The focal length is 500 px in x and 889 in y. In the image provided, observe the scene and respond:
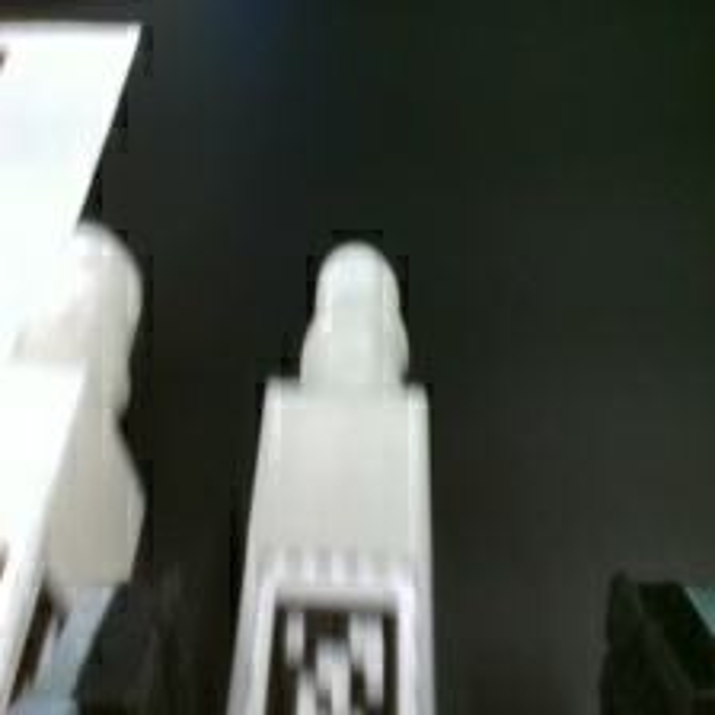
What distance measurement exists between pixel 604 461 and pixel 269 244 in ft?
0.33

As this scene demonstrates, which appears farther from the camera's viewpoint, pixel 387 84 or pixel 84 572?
pixel 387 84

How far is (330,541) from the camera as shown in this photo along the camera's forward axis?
0.285 ft

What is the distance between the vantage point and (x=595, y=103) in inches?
6.88

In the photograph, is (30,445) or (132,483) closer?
(30,445)

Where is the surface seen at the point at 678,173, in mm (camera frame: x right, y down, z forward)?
(101, -32, 161)

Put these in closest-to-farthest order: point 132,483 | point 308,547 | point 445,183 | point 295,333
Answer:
point 308,547, point 132,483, point 295,333, point 445,183

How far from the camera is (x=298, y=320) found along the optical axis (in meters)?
0.14

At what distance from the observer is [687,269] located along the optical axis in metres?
0.15

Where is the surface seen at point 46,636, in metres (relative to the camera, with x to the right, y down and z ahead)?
(-0.057, 0.029, 0.091)

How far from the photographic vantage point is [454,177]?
164 mm

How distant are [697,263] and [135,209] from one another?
0.17m

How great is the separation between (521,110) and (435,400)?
0.08 m

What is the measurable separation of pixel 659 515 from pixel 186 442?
4.58 inches

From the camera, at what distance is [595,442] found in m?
0.13

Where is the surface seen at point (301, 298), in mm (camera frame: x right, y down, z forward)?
(-18, -9, 147)

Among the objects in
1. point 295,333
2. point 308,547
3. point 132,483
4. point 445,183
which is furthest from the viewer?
point 445,183

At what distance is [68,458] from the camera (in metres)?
0.09

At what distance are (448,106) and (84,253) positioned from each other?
11.7 cm

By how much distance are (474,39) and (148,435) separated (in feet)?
0.45

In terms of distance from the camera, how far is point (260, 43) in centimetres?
19.3

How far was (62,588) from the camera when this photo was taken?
94 mm

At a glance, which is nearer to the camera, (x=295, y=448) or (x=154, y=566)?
(x=295, y=448)
